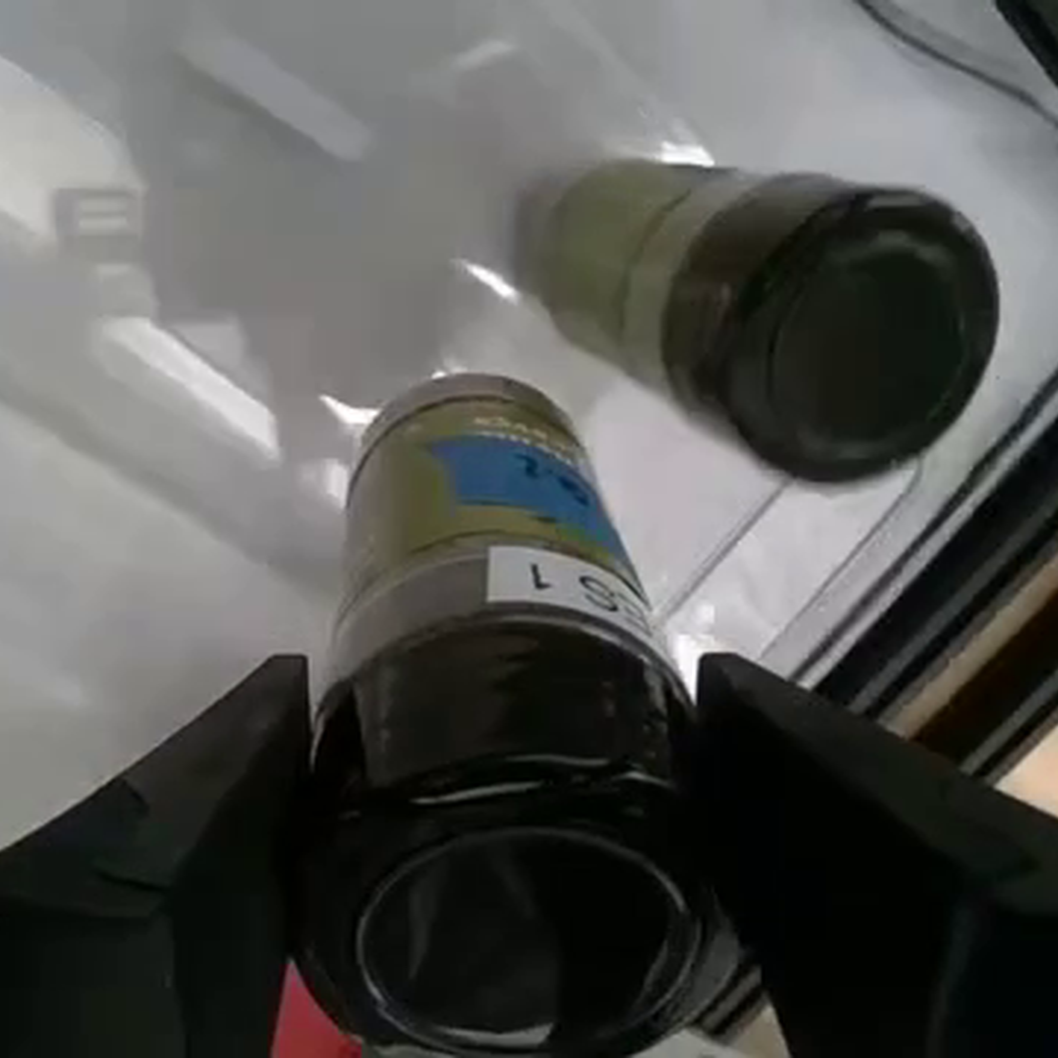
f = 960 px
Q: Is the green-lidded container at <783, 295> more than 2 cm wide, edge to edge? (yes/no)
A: Yes.
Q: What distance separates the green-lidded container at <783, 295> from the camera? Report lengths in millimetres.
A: About 143 mm.
